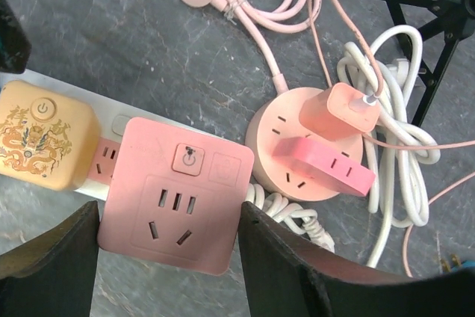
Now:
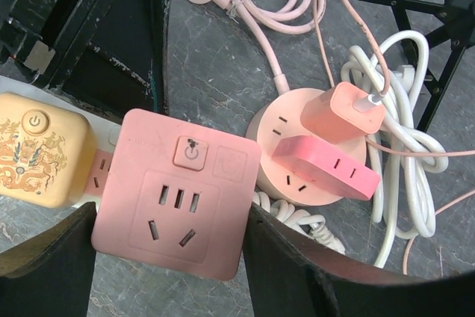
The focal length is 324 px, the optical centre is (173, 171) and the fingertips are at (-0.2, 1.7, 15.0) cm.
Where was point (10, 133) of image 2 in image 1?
[19, 119]
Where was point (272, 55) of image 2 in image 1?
[270, 55]
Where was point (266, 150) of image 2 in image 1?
[266, 149]
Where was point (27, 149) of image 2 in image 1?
[34, 134]
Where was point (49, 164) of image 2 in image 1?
[55, 149]
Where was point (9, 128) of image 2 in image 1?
[18, 114]
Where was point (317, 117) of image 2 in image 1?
[315, 116]
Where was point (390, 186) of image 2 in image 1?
[386, 178]
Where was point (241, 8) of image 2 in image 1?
[238, 10]
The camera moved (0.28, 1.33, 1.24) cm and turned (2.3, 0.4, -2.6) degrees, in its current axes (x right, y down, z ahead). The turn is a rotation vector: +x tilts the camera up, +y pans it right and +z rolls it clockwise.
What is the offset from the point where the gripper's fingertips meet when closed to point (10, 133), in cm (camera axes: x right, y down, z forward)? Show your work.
Match in image 1: (19, 119)
Lens distortion: small
Without the rotation = (19, 119) rotated by (-2.3, -0.4, 2.6) degrees = (19, 125)
Shift in x = 19 - 10 = 9 px, too small to triangulate
Depth by eye ~ 17.5 cm
Right of the camera = (x - centre x) * depth / focal length = (10 - 173) * 17.5 / 324 = -8.8 cm
Down from the camera = (y - centre y) * depth / focal length = (133 - 171) * 17.5 / 324 = -2.1 cm
From the fingertips = (right, down, depth) - fingertips = (-8.8, -2.1, 17.5) - (-0.2, 1.7, 15.0) = (-8.6, -3.8, 2.5) cm
Would closing now pinch that exact spot? no
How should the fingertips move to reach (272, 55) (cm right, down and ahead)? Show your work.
Match in image 1: (270, 55)
Lens distortion: small
Without the rotation = (270, 55) rotated by (-2.3, -0.4, 2.6) degrees = (271, 74)
Shift in y = 74 - 55 = 19 px
Pixels from centre = 74 - 171 = -97 px
Depth = (focal length * move down - pixels from centre * move ahead) / shift = (324 * 1.33 - (-97) * 1.24) / 19 = (430.92 - (-120.28)) / 19 = 551.2 / 19 = 29.0 cm
Right of the camera = (x - centre x) * depth / focal length = (272 - 173) * 29.0 / 324 = 8.9 cm
Down from the camera = (y - centre y) * depth / focal length = (55 - 171) * 29.0 / 324 = -10.4 cm
From the fingertips = (right, down, depth) - fingertips = (8.9, -10.4, 29.0) - (-0.2, 1.7, 15.0) = (9.1, -12.1, 14.0) cm
Would closing now pinch that exact spot? no
